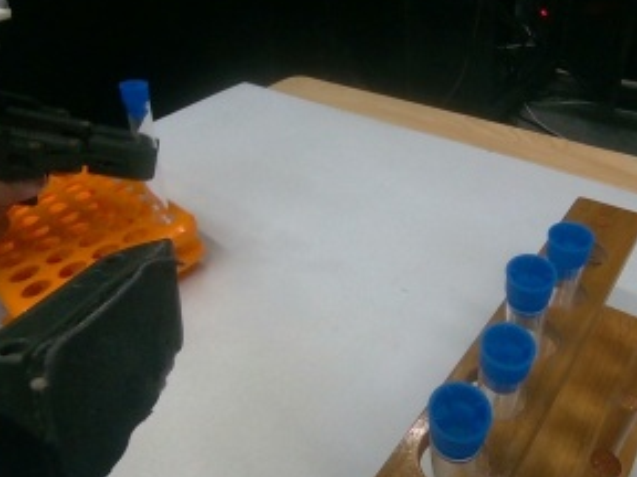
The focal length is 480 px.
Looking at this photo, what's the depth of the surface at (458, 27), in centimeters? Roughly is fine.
147 centimeters
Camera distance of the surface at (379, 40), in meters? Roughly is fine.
1.65 meters
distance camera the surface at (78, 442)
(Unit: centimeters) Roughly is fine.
6 centimeters
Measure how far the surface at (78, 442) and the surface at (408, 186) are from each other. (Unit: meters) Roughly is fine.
0.39 meters
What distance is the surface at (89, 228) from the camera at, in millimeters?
365 millimeters
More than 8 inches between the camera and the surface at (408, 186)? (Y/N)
Y
